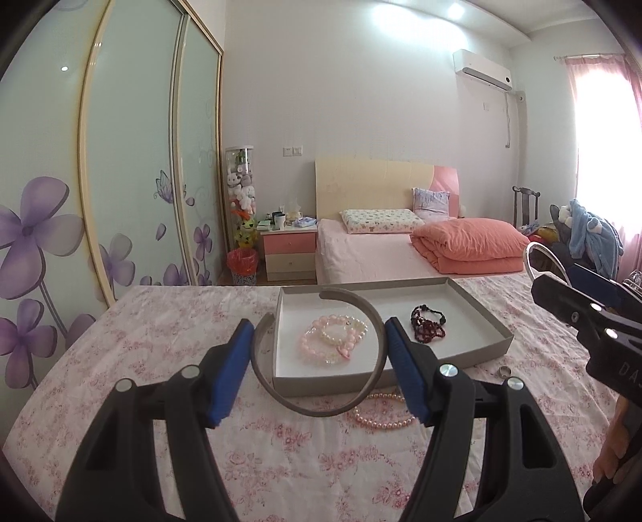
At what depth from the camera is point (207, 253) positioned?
180.5 cm

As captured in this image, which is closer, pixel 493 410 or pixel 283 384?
pixel 493 410

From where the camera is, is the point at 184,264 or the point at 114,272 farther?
the point at 184,264

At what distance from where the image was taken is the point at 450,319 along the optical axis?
361 millimetres

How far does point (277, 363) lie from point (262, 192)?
6.943 ft

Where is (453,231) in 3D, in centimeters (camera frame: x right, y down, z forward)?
(75.0, -17.4, 123.3)

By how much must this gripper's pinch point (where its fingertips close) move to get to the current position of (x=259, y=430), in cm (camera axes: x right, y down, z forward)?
(-6.0, 13.3, 6.9)

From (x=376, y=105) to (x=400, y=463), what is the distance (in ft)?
8.24

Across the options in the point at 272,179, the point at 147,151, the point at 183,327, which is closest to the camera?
the point at 183,327

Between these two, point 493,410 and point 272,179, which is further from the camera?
point 272,179

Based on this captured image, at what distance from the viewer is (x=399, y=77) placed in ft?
6.09

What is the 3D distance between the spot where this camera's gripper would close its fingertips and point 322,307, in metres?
0.28

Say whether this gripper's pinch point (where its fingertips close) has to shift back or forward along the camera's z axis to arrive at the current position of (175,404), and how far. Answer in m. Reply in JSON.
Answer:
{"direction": "back", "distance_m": 0.077}

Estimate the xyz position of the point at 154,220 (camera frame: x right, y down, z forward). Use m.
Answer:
(-0.886, -0.224, 1.092)

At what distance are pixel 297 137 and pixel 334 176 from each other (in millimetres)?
500

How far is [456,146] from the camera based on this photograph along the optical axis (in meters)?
2.14

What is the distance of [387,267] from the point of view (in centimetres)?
132.1

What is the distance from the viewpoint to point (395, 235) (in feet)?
6.01

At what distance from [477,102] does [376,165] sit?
1586mm

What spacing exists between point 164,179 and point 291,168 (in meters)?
1.23

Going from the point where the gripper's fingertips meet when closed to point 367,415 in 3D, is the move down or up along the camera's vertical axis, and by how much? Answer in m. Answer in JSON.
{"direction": "down", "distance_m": 0.125}

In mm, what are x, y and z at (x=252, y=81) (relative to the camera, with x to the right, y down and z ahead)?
(-634, -1690, 1796)

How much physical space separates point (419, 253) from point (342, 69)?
6.085 ft

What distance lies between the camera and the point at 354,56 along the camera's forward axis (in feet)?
5.79

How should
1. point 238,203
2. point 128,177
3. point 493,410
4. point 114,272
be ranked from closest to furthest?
point 493,410 → point 114,272 → point 128,177 → point 238,203

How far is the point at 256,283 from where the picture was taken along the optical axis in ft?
6.76

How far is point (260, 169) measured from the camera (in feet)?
6.96
